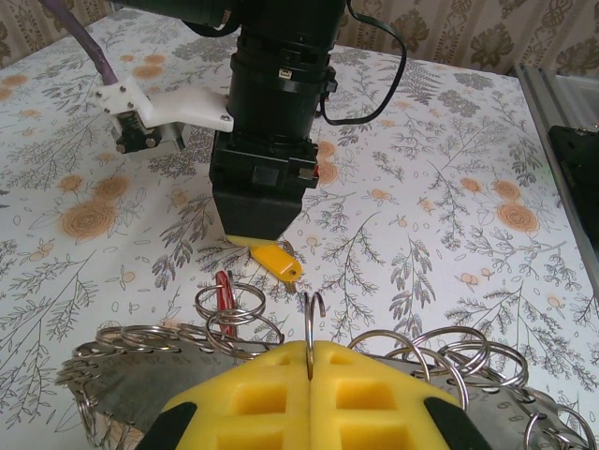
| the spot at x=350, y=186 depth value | 0.372 meters |
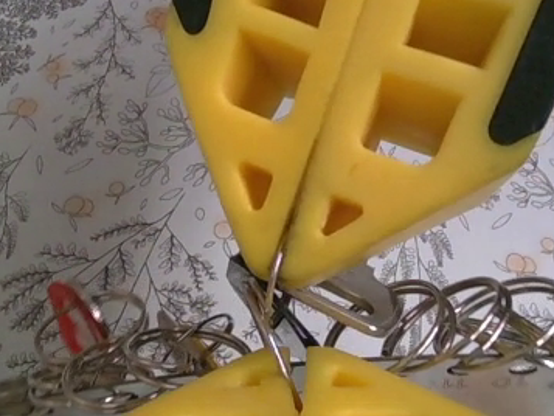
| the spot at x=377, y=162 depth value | 0.076 meters |
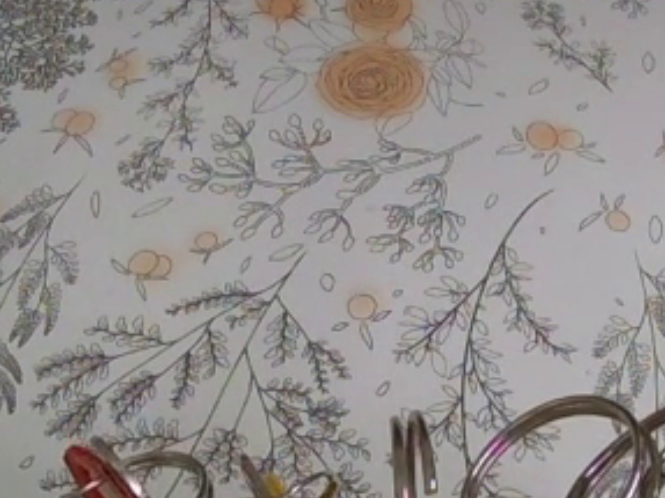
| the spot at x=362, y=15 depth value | 0.351 meters |
